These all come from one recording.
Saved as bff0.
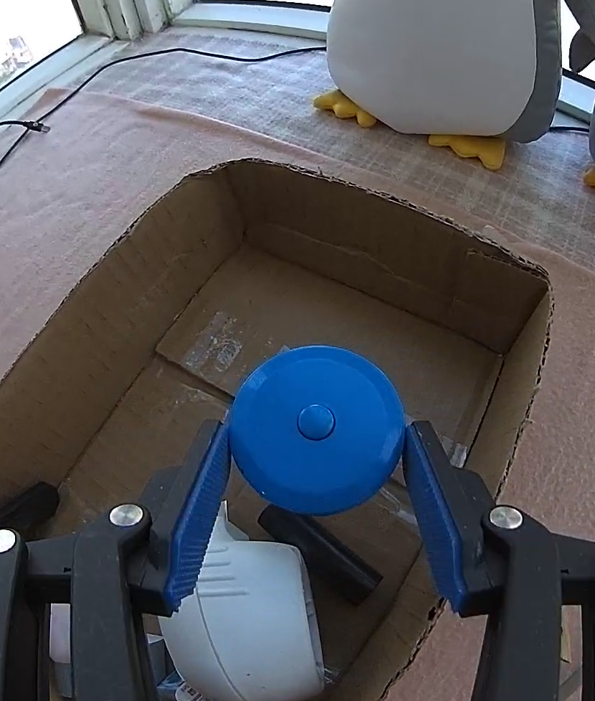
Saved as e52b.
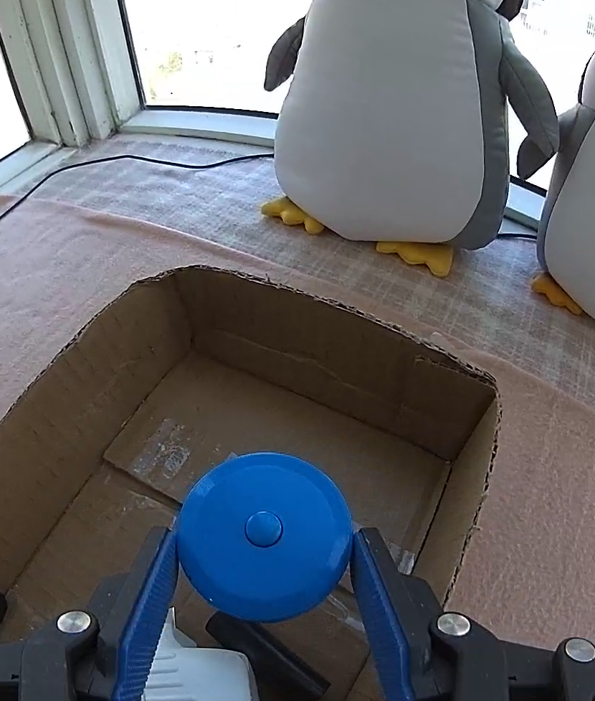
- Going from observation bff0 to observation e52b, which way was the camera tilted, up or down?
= up
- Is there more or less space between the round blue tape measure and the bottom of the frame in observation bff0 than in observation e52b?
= more
